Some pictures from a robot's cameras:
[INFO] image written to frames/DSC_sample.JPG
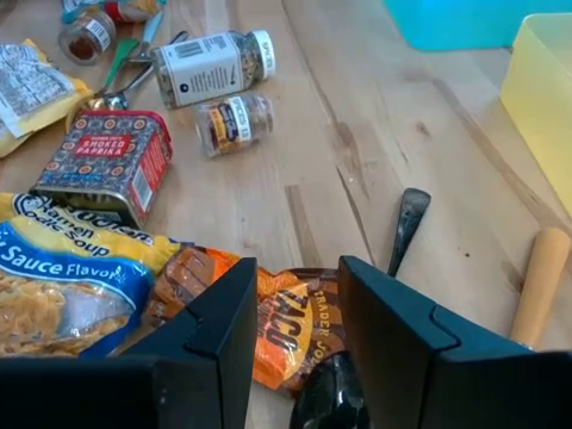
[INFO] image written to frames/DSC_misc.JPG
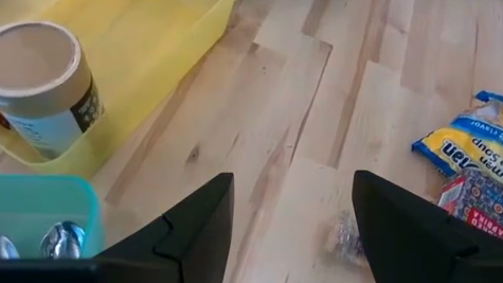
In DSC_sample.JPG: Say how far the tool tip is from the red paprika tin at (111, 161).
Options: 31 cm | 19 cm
19 cm

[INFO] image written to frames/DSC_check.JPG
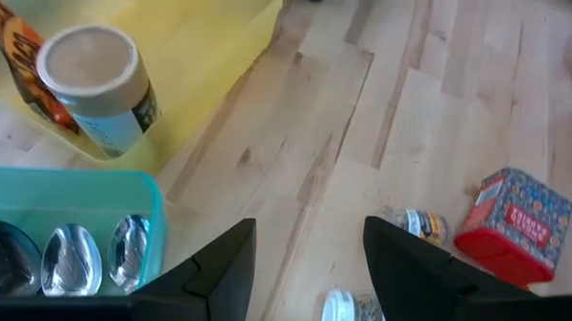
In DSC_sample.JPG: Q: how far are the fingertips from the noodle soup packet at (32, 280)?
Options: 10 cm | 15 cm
15 cm

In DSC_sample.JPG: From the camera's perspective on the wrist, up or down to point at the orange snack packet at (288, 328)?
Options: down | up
down

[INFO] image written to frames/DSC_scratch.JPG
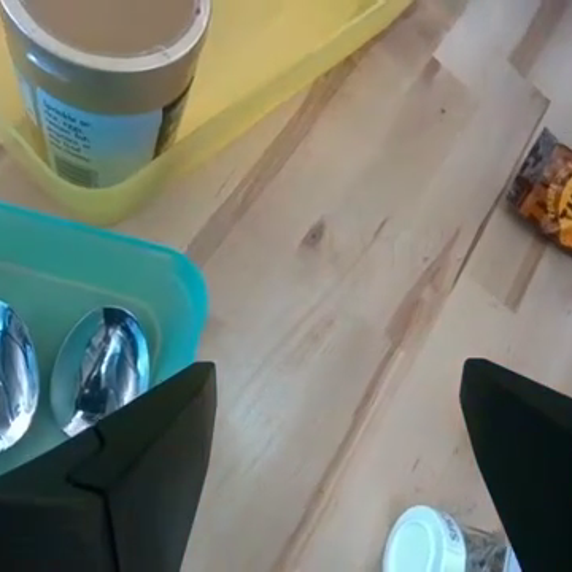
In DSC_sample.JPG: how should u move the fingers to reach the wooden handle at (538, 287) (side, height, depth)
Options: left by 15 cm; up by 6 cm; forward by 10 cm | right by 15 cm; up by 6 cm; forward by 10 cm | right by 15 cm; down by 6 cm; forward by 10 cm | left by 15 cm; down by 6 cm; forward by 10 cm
right by 15 cm; down by 6 cm; forward by 10 cm

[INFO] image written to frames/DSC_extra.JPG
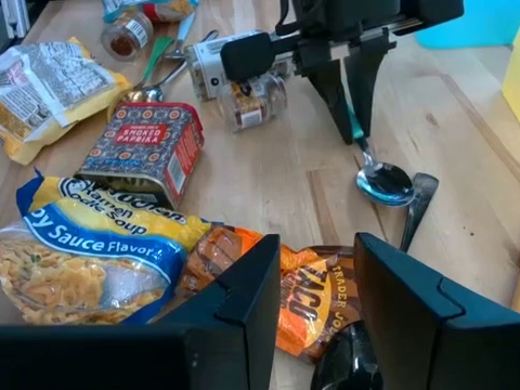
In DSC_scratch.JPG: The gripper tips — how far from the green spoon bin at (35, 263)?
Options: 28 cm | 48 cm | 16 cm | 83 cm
16 cm

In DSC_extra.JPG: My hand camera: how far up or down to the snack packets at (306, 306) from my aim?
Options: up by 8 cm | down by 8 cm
down by 8 cm

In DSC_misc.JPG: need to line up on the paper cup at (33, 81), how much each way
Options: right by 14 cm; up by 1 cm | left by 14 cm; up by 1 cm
left by 14 cm; up by 1 cm

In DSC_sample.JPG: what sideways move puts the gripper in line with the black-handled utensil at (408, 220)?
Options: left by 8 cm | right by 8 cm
right by 8 cm

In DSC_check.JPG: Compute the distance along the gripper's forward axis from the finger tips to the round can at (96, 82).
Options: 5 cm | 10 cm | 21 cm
10 cm

